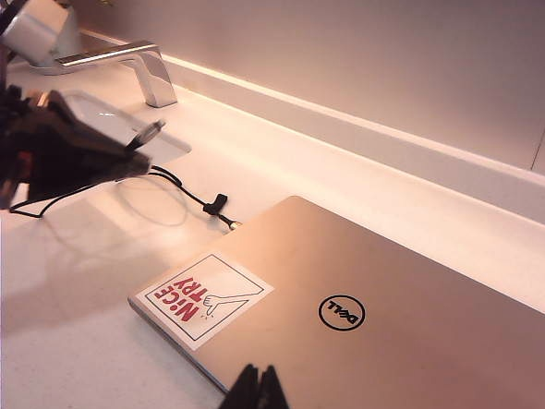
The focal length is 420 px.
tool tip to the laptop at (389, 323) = 27.6cm
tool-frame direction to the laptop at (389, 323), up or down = down
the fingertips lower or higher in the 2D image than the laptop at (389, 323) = lower
